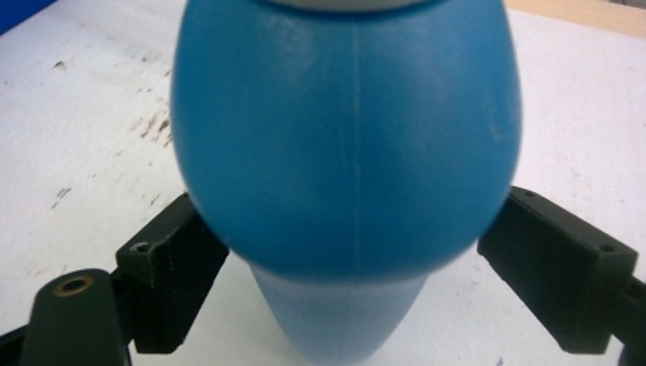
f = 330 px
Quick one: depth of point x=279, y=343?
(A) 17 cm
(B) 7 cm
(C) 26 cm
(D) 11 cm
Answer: (A)
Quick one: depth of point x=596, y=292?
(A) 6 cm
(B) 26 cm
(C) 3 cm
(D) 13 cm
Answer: (A)
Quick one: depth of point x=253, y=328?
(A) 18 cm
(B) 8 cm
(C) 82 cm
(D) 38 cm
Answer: (A)
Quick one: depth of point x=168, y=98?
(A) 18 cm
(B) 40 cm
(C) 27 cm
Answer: (C)
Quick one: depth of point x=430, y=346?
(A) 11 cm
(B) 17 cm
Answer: (B)
